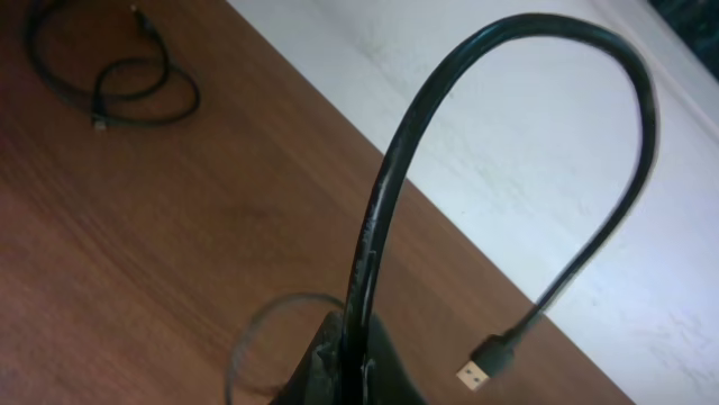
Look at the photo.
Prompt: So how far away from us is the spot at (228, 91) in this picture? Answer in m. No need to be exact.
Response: 0.55 m.

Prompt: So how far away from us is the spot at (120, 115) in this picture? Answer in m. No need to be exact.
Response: 0.45 m.

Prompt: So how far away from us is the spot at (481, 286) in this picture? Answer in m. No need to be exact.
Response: 0.65 m.

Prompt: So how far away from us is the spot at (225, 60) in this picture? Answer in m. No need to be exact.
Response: 0.57 m.

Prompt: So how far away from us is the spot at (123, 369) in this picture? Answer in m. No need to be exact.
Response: 0.35 m.

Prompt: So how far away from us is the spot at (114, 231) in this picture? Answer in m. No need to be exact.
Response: 0.39 m.

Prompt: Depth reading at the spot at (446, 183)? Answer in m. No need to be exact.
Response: 0.64 m.

